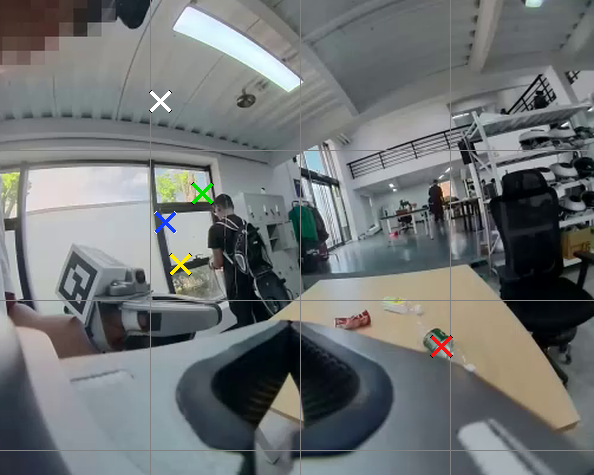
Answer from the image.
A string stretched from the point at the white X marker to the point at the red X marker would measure 2.66 meters.
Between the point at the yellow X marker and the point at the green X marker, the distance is 1.14 meters.
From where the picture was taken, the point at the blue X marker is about 2.08 meters away.
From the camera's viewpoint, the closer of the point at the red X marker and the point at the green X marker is the point at the red X marker.
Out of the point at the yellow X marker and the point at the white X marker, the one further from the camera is the point at the yellow X marker.
